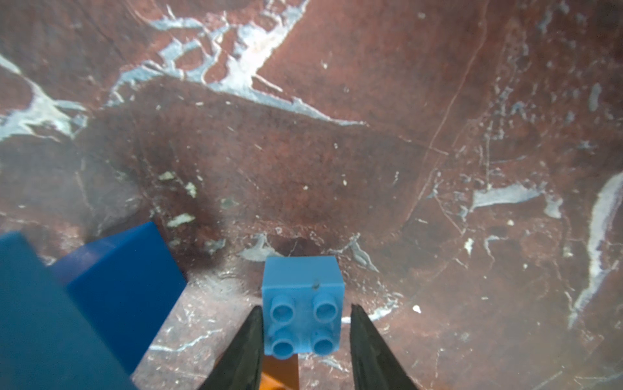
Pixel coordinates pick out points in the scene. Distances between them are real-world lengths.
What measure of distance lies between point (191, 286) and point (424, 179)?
0.376 ft

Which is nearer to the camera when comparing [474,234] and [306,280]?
[306,280]

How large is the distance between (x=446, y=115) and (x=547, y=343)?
15.1 cm

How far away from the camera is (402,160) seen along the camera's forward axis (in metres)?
0.093

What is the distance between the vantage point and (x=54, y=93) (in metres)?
0.076

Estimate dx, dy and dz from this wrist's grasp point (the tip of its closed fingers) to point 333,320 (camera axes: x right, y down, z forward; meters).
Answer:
(0.010, -0.005, -0.011)

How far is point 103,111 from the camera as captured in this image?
0.079 m

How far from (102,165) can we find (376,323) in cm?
14.1

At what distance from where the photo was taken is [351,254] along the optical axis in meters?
0.104

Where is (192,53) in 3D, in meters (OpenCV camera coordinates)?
(-0.040, -0.045, 0.076)

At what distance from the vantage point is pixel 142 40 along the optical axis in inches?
2.91

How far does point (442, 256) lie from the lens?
10.8cm

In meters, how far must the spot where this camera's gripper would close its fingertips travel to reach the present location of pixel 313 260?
0.022

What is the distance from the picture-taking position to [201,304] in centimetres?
10.4

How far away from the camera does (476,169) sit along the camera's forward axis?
9.7 cm

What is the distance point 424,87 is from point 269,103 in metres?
0.061

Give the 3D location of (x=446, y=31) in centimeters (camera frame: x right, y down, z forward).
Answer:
(5.2, -5.5, 8.1)

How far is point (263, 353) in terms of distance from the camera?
88 millimetres

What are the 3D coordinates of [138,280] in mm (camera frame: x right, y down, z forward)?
(-58, 29, 76)

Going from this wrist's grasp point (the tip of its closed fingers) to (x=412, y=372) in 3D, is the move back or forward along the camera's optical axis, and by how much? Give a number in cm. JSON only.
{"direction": "forward", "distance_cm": 3.4}

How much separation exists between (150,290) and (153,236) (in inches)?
0.77

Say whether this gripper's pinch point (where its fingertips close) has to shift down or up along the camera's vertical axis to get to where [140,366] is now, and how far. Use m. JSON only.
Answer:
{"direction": "down", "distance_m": 0.032}

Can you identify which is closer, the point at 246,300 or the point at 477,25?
the point at 477,25

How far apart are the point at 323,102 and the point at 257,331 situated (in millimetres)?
84
